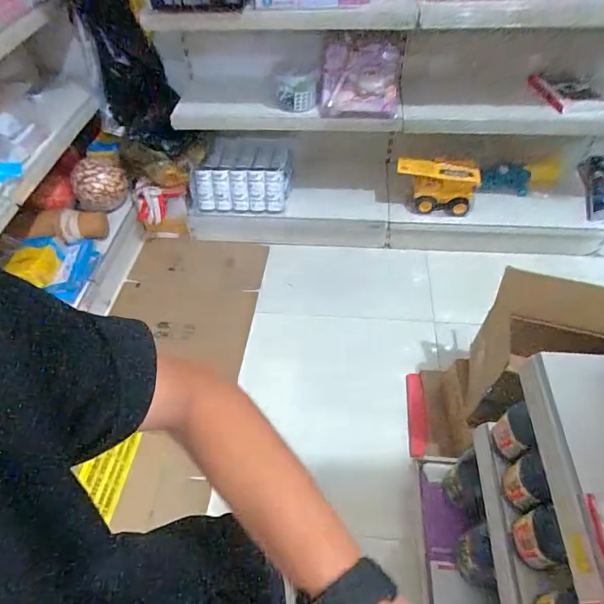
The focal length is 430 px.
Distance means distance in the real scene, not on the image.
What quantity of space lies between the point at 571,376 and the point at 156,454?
3.330ft

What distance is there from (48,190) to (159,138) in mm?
496

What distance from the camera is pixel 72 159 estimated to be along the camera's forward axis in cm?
178.4

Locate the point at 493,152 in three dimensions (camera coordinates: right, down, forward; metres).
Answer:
(0.766, -0.599, 1.708)

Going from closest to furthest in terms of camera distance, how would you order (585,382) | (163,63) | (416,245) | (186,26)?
(585,382), (186,26), (163,63), (416,245)

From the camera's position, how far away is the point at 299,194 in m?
1.838

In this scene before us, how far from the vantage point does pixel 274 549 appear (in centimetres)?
28.9

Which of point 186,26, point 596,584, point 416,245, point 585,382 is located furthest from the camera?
point 416,245

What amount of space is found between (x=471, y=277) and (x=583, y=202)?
501mm

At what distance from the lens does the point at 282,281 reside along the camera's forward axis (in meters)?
1.923

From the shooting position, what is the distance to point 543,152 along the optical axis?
167.8 centimetres

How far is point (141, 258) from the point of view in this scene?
1924mm

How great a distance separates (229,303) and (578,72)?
1588 mm

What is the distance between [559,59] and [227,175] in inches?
49.01

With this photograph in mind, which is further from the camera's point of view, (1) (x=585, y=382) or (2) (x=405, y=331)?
(2) (x=405, y=331)

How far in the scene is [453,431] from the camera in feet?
4.157

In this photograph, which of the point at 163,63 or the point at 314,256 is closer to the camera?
the point at 163,63

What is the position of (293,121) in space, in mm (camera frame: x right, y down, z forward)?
(-32, -647, 1529)

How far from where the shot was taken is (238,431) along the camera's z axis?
332 millimetres

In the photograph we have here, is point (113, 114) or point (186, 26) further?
point (113, 114)

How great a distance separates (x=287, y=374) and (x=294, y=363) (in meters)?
0.066

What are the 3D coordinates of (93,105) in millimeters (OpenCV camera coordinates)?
(-849, -798, 1735)

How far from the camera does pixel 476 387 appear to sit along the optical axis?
4.151 ft
